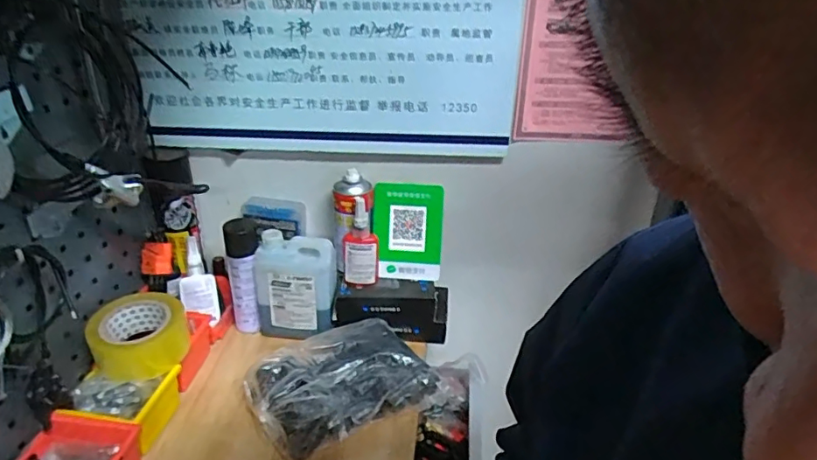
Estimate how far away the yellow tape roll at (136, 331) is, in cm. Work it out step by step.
Endpoints: (84, 336), (190, 336)
True span ~ 14.7 cm
Span in pixels = 190 - 84 = 106 px
Focal length ~ 530 px
Distance from the camera = focal length * true span / span in pixels = 530 * 14.7 / 106 = 73.5 cm
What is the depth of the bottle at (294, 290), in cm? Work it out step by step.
Endpoints: (295, 236), (294, 338)
True span ~ 16.4 cm
Span in pixels = sqrt((295 - 294)**2 + (338 - 236)**2) = 102 px
Distance from the camera = focal length * true span / span in pixels = 530 * 16.4 / 102 = 85.2 cm
